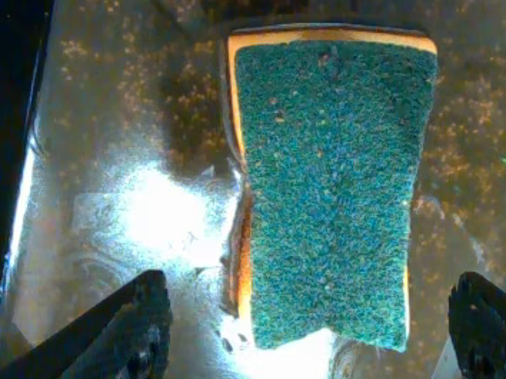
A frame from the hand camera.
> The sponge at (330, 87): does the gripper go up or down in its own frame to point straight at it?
Up
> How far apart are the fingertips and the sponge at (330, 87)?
Roughly 5.0 centimeters
